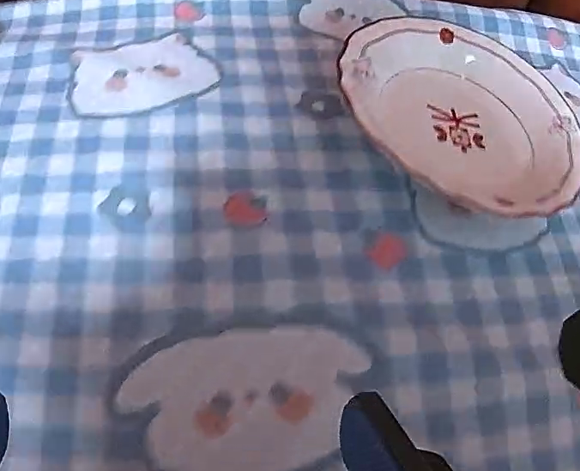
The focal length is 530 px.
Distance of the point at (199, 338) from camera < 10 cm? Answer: No
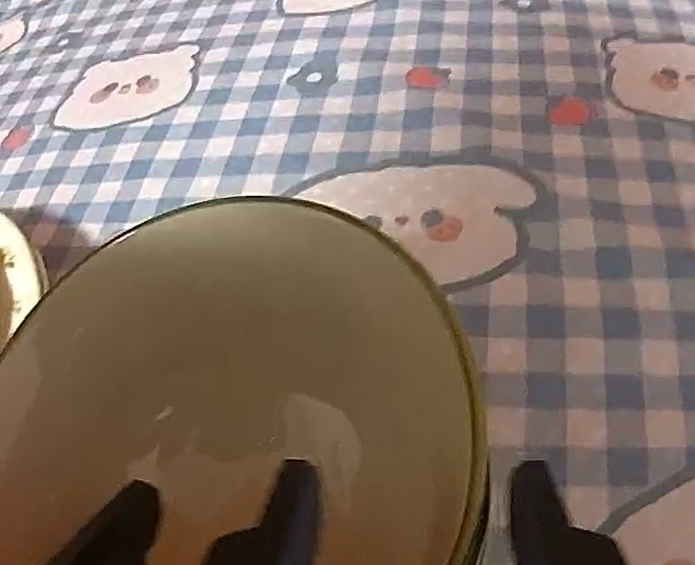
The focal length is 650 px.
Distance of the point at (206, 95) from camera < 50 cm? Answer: Yes
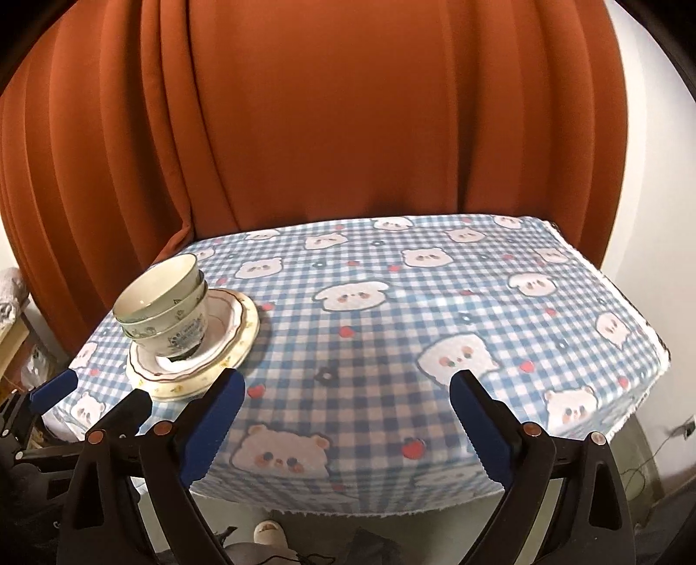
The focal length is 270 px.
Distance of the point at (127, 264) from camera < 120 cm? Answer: Yes
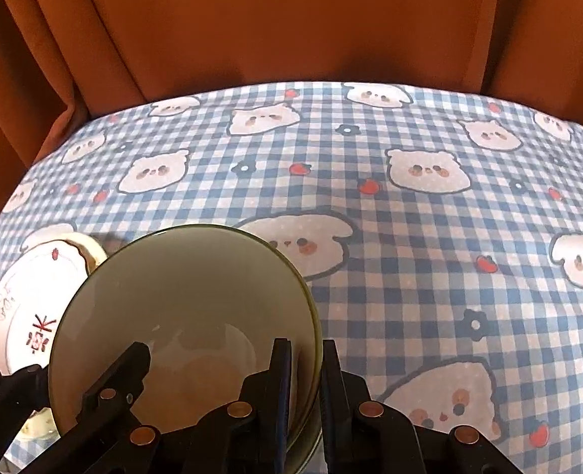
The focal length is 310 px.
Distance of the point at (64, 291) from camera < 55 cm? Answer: Yes
